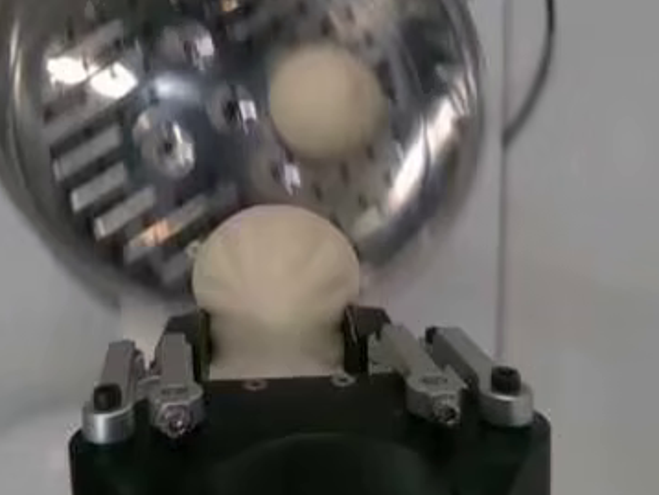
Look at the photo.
With the gripper opened to 3.9 cm, will the smooth cream ball at (324,87) fit between the fingers? Yes or no? Answer: No.
depth of the smooth cream ball at (324,87) Answer: The camera is 37.4 cm from the smooth cream ball at (324,87).
